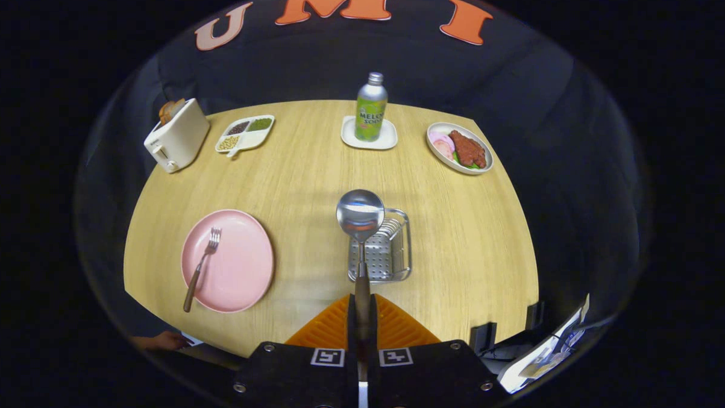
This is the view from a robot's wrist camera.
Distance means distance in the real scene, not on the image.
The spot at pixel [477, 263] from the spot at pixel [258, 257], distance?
39.1 centimetres
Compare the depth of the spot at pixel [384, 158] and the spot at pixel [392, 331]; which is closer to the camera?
the spot at pixel [392, 331]
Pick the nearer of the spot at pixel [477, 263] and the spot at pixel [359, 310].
the spot at pixel [359, 310]
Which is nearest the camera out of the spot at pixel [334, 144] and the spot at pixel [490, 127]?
the spot at pixel [334, 144]
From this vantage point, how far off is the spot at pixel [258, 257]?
28.4 centimetres
